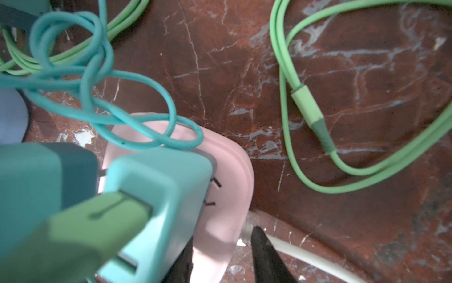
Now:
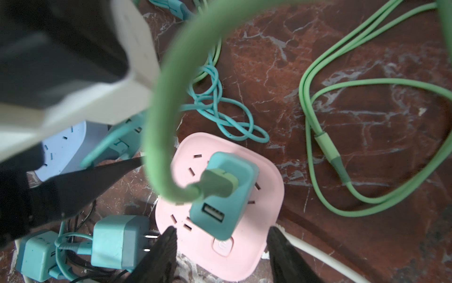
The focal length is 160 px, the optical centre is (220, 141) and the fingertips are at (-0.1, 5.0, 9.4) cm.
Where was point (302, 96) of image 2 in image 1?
[274, 36]
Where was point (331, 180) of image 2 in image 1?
[312, 149]
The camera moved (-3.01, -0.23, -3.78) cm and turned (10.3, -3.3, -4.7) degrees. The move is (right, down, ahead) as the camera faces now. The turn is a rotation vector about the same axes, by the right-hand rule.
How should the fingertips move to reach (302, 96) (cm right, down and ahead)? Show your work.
Match in image 1: (274, 36)
Lens distortion: small
Corrected for the turn = (274, 36) rotated by (-10.3, 3.3, 4.7) degrees = (286, 76)
Shift in y = 76 − 96 = -20 px
Pixels from centre = 76 − 141 = -65 px
Depth = (focal length × move down − pixels from centre × move ahead) ÷ shift = (160 × (-0.23) − (-65) × (-3.78)) ÷ (-20) = (-36.8 − 245.7) ÷ (-20) = -282.5 ÷ (-20) = 14.1 cm
Right of the camera ≈ 7.2 cm
Down from the camera ≈ -3.8 cm
Offset = (right, down, depth) − fingertips = (7.2, -3.8, 14.1) − (-0.1, 5.0, 9.4) = (7.3, -8.8, 4.7) cm
Between the fingers? no
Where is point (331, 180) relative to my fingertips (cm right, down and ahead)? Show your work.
Match in image 1: (312, 149)
Lens distortion: small
Corrected for the turn = (312, 149) rotated by (-10.3, 3.3, 4.7) degrees = (326, 188)
Shift in y = 188 − 180 = 8 px, too small to triangulate
Depth by eye ≈ 13.7 cm
Right of the camera ≈ 9.6 cm
Down from the camera ≈ 3.1 cm
Offset = (right, down, depth) − fingertips = (9.6, 3.1, 13.7) − (-0.1, 5.0, 9.4) = (9.7, -1.9, 4.3) cm
Between the fingers? no
